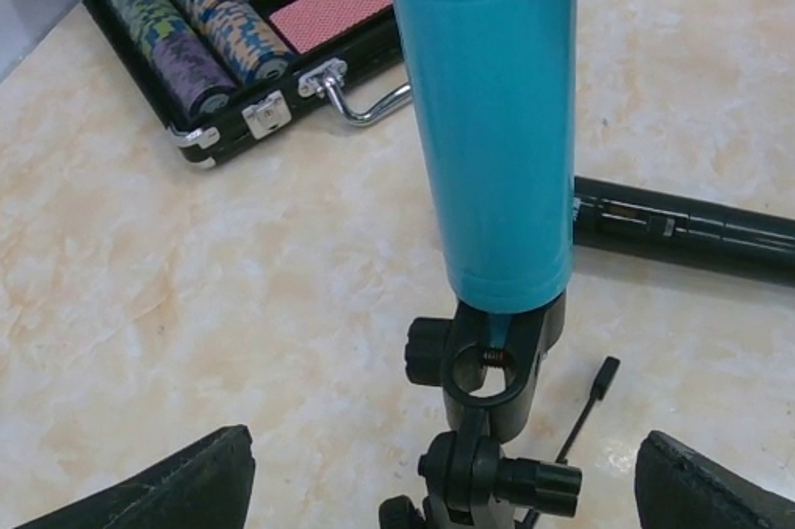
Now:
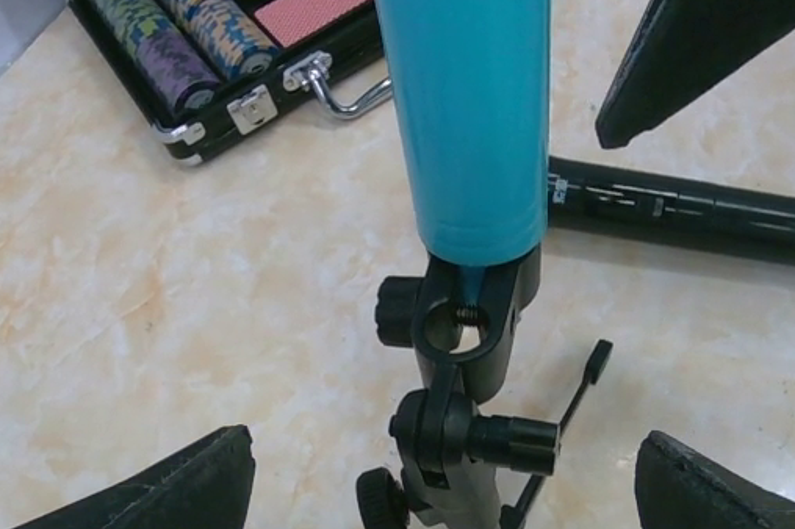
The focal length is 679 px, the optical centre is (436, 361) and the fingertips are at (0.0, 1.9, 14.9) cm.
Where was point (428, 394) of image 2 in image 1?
[456, 437]
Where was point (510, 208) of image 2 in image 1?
[537, 261]
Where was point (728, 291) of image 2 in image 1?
[734, 311]
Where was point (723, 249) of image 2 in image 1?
[730, 269]
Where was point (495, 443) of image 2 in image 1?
[520, 486]
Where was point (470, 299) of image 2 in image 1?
[496, 343]
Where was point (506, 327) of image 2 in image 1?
[531, 372]
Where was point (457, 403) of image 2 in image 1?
[486, 447]
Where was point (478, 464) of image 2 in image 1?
[502, 503]
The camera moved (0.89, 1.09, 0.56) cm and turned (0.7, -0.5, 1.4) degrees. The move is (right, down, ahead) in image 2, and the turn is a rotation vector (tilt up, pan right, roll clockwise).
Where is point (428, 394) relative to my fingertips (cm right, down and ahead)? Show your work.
Match in image 1: (456, 437)
Lens distortion: small
Without the rotation = (456, 437) rotated by (-0.7, 0.5, -1.4) degrees = (464, 445)
Parallax in y = 445 - 394 = 51 px
Pixels from centre = 445 - 361 = 84 px
Depth = (focal length * move down - pixels from centre * move ahead) / parallax = (679 * 1.09 - 84 * 0.56) / 51 = (740.11 - 47.04) / 51 = 693.07 / 51 = 13.6 cm
Right of the camera = (x - centre x) * depth / focal length = (428 - 436) * 13.6 / 679 = -0.2 cm
Down from the camera = (y - centre y) * depth / focal length = (394 - 361) * 13.6 / 679 = 0.7 cm
Offset = (right, down, depth) - fingertips = (-0.2, 0.7, 13.6) - (0.0, 1.9, 14.9) = (-0.2, -1.2, -1.3) cm
Between the fingers? no
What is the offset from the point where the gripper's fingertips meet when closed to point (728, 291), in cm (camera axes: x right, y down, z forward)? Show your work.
Match in image 1: (734, 311)
Lens distortion: small
Without the rotation = (734, 311) rotated by (-0.7, 0.5, -1.4) degrees = (740, 312)
Parallax in y = 312 - 291 = 21 px
Pixels from centre = 312 - 361 = -49 px
Depth = (focal length * move down - pixels from centre * move ahead) / parallax = (679 * 1.09 - (-49) * 0.56) / 21 = (740.11 - (-27.44)) / 21 = 767.55 / 21 = 36.5 cm
Right of the camera = (x - centre x) * depth / focal length = (728 - 436) * 36.5 / 679 = 15.7 cm
Down from the camera = (y - centre y) * depth / focal length = (291 - 361) * 36.5 / 679 = -3.8 cm
Offset = (right, down, depth) - fingertips = (15.7, -3.8, 36.5) - (0.0, 1.9, 14.9) = (15.7, -5.7, 21.6) cm
Between the fingers? no
